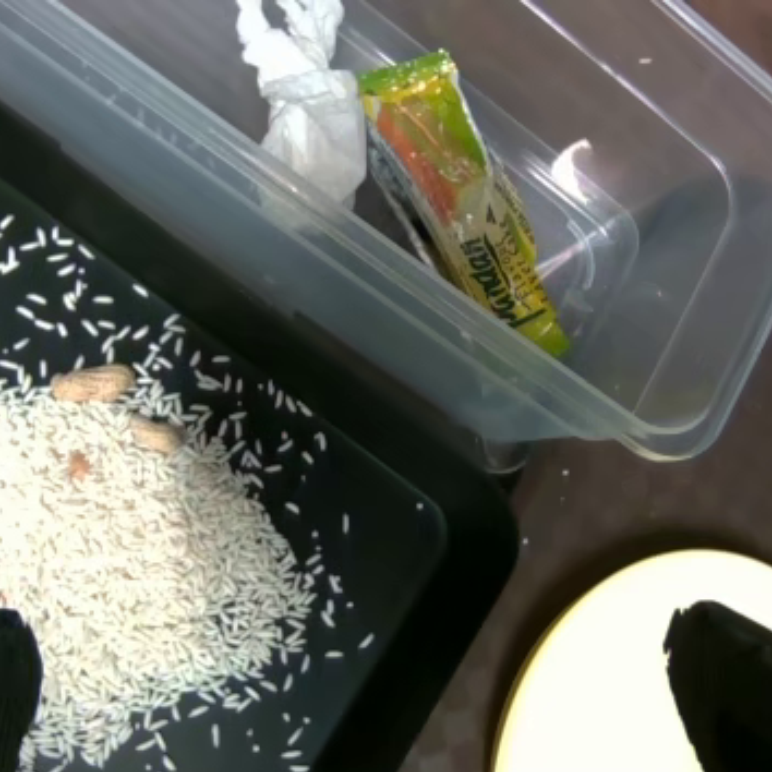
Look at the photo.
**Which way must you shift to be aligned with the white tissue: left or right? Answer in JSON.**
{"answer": "left"}

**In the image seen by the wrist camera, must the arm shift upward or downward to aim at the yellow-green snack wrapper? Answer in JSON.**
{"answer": "up"}

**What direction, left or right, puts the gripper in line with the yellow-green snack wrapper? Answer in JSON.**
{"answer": "right"}

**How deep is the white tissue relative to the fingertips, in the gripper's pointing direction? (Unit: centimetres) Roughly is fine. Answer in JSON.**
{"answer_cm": 19}

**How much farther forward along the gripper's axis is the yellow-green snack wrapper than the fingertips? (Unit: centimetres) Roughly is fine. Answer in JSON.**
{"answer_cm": 21}

